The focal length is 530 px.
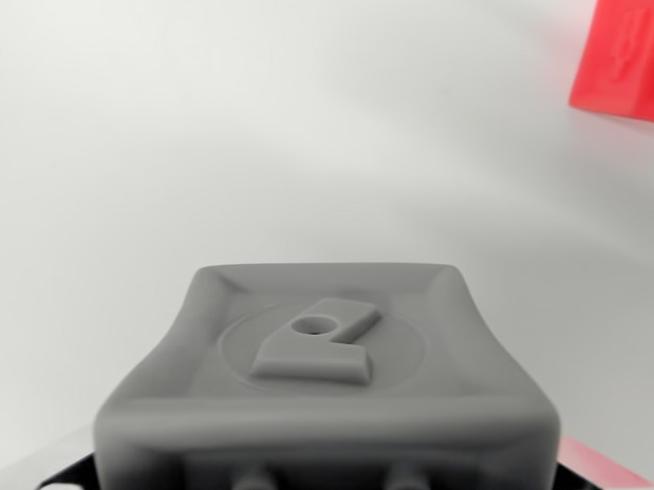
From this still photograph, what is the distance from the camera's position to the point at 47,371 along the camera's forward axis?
0.885 feet

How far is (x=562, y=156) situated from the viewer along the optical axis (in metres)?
0.23

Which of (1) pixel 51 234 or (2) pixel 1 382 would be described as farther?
(2) pixel 1 382

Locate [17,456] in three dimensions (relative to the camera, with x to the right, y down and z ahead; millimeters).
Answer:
(-162, 111, 284)

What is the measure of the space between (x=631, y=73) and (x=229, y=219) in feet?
0.55

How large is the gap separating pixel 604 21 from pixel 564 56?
2.0 centimetres

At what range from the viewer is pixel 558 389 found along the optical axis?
26.7cm

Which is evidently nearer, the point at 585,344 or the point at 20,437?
the point at 585,344

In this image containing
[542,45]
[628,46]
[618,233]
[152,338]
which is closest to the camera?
[628,46]

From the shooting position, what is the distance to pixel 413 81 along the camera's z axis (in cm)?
22.8

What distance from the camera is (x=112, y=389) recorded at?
271mm

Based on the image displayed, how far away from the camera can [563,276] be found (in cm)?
25.0

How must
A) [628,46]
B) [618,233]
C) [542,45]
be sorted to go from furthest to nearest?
[618,233] > [542,45] > [628,46]

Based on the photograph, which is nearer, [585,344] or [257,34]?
[257,34]

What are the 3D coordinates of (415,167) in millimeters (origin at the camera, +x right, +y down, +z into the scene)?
(39, -35, 237)

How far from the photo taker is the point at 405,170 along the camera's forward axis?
0.24 metres

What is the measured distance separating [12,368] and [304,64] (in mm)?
205

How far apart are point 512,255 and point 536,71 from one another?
0.08 meters

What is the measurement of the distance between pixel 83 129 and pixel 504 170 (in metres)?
0.18

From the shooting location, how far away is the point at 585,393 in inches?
10.51

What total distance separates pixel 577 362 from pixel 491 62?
0.15 meters

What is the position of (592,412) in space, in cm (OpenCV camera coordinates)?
(13.4, 8.4, 27.0)

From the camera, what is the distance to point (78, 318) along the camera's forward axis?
0.26m
